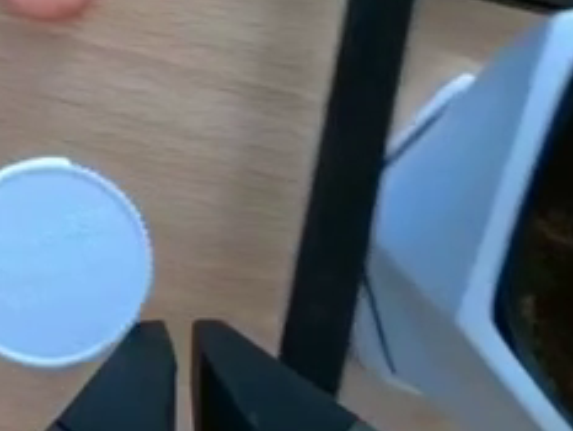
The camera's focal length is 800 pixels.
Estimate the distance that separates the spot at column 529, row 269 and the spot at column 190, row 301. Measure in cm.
9.2
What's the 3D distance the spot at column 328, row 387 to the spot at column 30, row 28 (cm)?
9.3
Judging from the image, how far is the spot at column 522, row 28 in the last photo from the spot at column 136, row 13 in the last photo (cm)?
22.0
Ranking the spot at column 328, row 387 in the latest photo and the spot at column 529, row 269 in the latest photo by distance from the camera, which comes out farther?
spot at column 529, row 269 in the latest photo
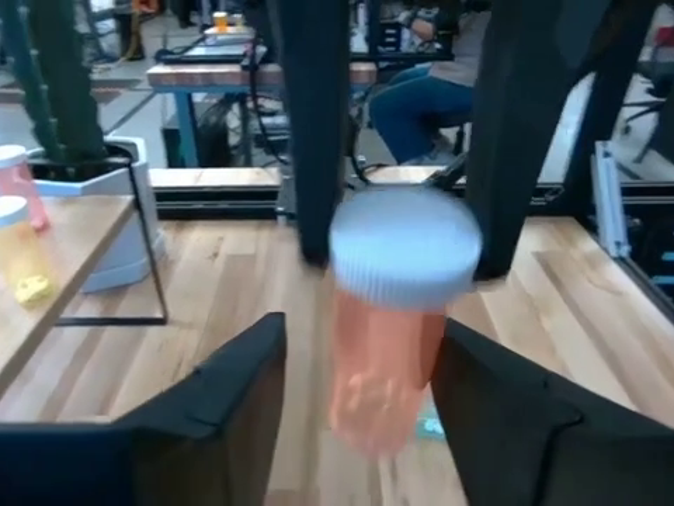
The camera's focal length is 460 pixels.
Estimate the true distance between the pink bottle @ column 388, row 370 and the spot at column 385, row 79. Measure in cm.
169.0
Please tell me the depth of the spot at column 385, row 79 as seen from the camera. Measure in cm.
164.5
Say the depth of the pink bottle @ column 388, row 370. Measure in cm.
9.3
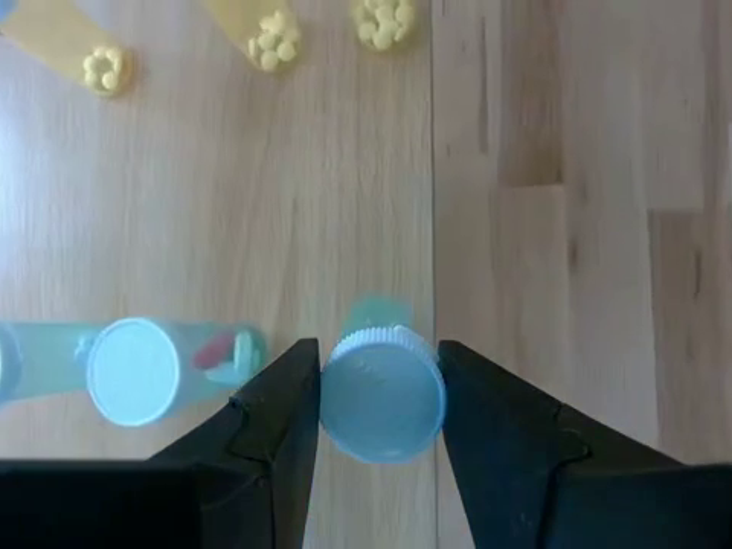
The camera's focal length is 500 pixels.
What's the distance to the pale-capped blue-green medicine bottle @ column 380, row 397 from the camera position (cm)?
9.5
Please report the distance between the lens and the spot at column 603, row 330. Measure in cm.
29.1
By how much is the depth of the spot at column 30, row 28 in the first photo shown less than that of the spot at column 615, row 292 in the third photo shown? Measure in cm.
13.2
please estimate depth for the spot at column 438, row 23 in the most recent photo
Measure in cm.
32.6
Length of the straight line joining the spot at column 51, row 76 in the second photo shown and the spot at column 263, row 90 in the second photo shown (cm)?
122.5
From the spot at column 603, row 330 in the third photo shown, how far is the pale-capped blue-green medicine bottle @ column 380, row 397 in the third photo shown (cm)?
23.7
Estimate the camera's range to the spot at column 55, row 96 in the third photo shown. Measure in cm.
20.2
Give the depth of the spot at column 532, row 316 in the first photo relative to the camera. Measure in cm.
21.2
